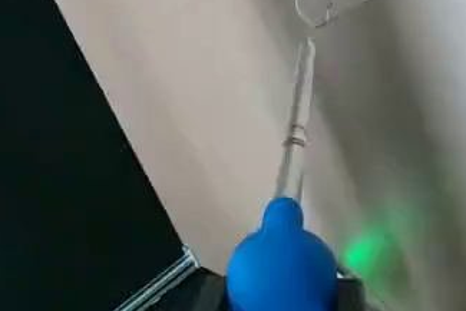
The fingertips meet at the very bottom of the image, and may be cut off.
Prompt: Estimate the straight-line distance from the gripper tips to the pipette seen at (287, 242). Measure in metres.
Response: About 0.023 m.

